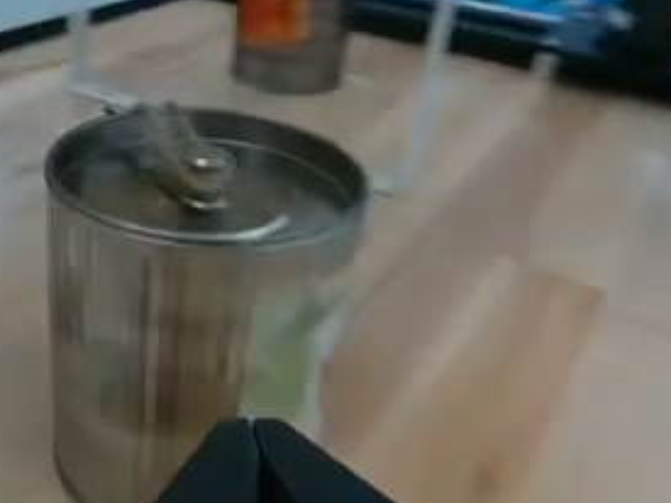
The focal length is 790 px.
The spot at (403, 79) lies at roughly 61.6 centimetres from the camera.
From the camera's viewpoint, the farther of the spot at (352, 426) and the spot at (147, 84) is the spot at (147, 84).
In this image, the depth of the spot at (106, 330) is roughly 17.8 centimetres.
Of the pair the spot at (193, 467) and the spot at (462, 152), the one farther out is the spot at (462, 152).
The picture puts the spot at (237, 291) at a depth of 17.3 centimetres.
